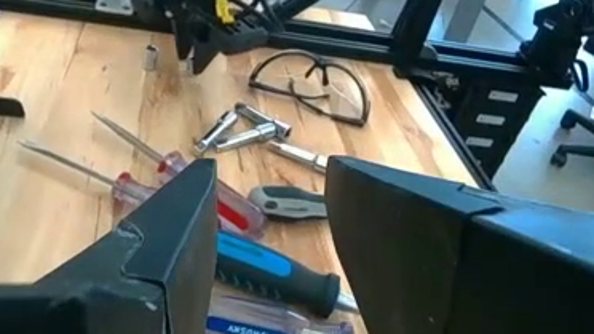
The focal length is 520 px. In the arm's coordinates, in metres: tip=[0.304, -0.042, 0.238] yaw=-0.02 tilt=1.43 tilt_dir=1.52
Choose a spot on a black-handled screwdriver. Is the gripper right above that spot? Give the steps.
Black-handled screwdriver: at (256, 270)
Where the gripper would land: below the picture
Error right in the picture ≈ 0.044 m
Error up in the picture ≈ 0.178 m
Picture right, in the arm's axes = (cos(yaw), sin(yaw)) = (cos(-0.02), sin(-0.02)) = (1.000, -0.020)
Picture up, in the arm's axes = (-sin(yaw), cos(yaw)) = (0.020, 1.000)
Move = error right · picture right + error up · picture up = 0.044 · (1.000, -0.020) + 0.178 · (0.020, 1.000) = (0.048, 0.177) m
Target = tip + move = (0.304, -0.042) + (0.048, 0.177) = (0.352, 0.135) m
Length of the move = √(0.048² + 0.177²) = 0.183 m
Lined up (within 0.02 m)? 0.183 ≥ 0.02, so no
